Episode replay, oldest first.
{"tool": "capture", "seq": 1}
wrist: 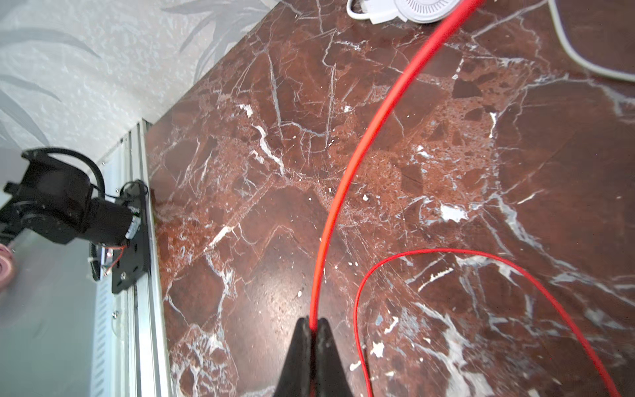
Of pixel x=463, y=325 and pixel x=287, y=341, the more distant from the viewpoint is pixel x=287, y=341.
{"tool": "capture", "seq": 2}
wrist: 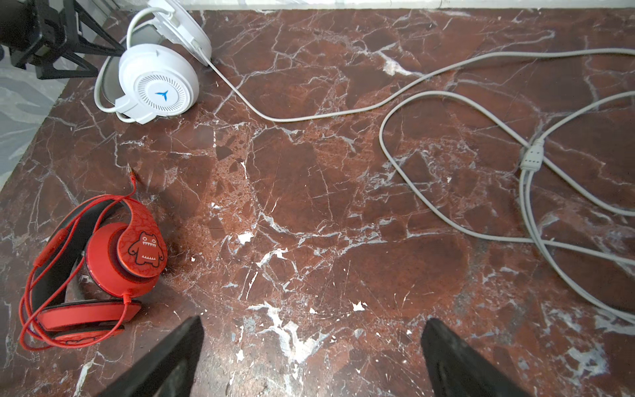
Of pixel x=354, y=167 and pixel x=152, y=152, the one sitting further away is pixel x=152, y=152.
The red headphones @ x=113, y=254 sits 24.1 cm from the camera.
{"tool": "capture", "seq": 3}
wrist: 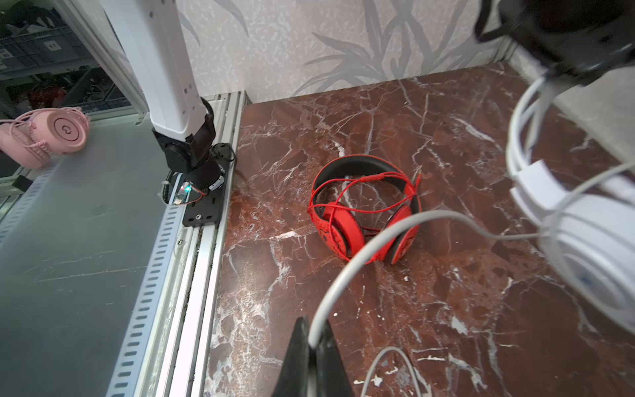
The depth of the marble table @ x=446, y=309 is 30.1 cm.
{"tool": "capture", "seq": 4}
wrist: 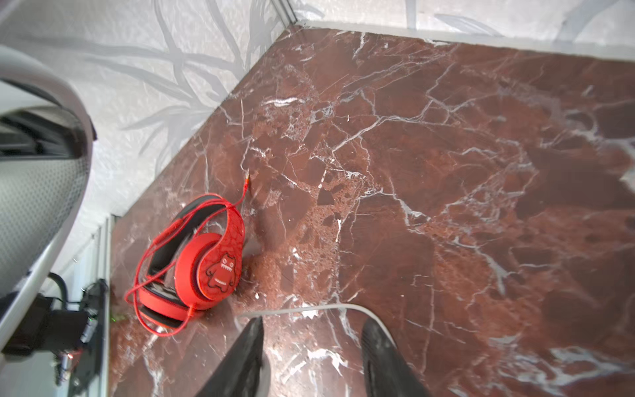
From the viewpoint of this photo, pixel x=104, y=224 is 63.4 cm away.
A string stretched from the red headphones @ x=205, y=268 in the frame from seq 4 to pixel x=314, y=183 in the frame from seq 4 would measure 17.0 cm.
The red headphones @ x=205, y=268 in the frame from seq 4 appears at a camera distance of 25.6 cm.
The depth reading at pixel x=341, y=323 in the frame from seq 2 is 23.7 cm.
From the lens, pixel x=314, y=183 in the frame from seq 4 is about 32.1 cm away.
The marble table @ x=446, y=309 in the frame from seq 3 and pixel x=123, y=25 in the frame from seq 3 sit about 48.0 cm from each other.
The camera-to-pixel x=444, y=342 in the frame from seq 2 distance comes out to 7.8 cm.
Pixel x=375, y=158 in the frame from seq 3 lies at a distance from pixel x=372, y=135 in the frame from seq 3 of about 10.7 cm.
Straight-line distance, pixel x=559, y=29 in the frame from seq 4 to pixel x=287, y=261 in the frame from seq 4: 40.2 cm.
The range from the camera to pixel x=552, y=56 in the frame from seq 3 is 17.5 cm.
